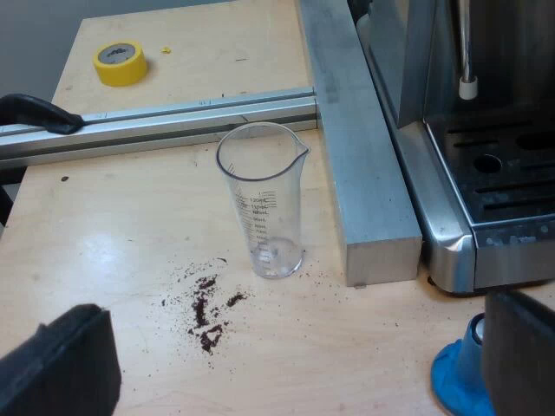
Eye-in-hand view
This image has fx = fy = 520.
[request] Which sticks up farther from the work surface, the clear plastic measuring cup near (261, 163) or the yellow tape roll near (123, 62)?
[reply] The clear plastic measuring cup.
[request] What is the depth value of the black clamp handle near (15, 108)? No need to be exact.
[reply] 49 centimeters.
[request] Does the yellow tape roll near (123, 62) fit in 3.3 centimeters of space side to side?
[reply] No.
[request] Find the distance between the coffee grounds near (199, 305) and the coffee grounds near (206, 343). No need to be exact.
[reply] 3 centimeters.
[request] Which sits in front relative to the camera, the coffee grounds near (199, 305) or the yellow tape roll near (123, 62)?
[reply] The coffee grounds.
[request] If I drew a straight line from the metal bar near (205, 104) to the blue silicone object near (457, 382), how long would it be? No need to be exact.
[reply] 33 centimeters.
